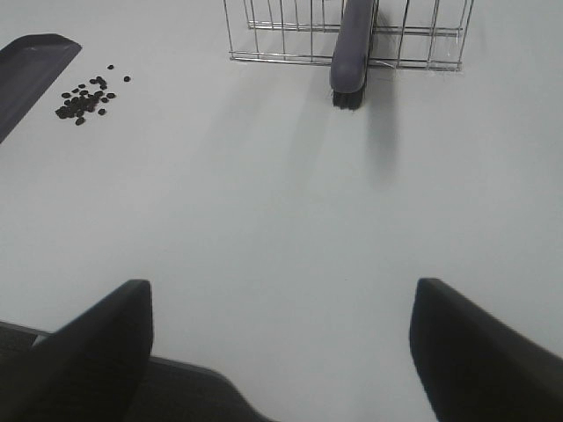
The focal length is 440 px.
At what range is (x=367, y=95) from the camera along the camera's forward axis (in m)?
0.533

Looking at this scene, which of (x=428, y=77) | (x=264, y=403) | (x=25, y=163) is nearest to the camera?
(x=264, y=403)

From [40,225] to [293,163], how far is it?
0.864ft

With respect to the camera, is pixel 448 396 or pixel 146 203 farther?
pixel 146 203

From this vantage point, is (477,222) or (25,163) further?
(25,163)

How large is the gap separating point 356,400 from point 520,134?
0.328 meters

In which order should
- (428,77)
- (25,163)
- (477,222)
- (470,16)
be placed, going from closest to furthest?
1. (477,222)
2. (25,163)
3. (428,77)
4. (470,16)

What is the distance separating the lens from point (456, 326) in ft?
0.310

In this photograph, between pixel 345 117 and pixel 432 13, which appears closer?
pixel 345 117

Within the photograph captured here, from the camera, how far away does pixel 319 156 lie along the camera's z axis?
47.3 centimetres

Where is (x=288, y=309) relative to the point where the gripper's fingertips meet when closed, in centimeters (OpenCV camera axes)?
(0.5, 6.3, 24.6)

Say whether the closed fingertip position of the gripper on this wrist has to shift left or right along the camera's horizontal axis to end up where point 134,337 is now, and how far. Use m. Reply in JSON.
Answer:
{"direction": "left", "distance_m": 0.035}

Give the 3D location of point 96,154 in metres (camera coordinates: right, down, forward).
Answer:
(-0.211, -0.047, 0.503)

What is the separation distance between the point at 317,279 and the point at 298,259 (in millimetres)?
25

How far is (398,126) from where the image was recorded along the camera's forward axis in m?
0.494

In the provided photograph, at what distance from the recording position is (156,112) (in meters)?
0.540

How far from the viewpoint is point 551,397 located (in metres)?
0.066

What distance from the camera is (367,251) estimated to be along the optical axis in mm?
394

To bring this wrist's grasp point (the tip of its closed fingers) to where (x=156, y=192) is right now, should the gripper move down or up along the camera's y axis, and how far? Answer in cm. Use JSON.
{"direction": "up", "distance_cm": 3.5}

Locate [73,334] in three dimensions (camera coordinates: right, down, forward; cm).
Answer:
(-4.1, 2.7, 8.7)

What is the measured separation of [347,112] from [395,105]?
0.056 meters

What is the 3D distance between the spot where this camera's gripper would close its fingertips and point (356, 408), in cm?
23.6

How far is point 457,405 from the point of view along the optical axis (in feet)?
0.312

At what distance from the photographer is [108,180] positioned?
0.475m

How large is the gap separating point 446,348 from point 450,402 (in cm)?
1.1

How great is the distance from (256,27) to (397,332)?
1.586ft

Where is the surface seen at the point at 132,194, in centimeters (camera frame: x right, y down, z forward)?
(-15.5, -0.1, 45.9)
